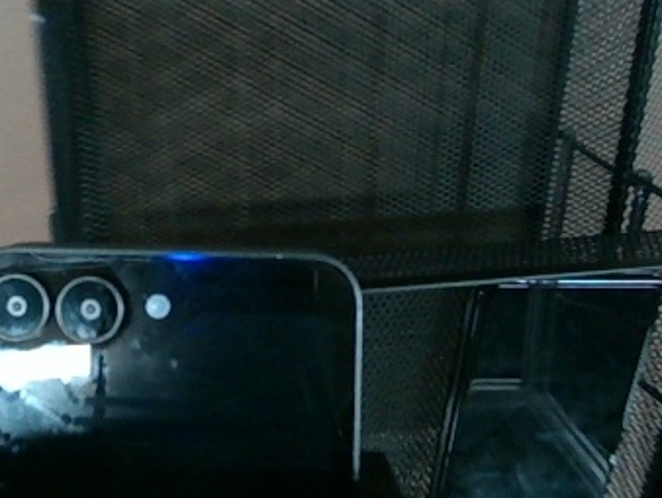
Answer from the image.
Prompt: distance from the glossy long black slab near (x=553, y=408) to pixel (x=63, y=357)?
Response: Roughly 216 millimeters.

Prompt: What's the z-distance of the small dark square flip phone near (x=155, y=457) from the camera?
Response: Roughly 147 millimeters.

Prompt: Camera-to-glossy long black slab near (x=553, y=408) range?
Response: Roughly 308 millimeters.

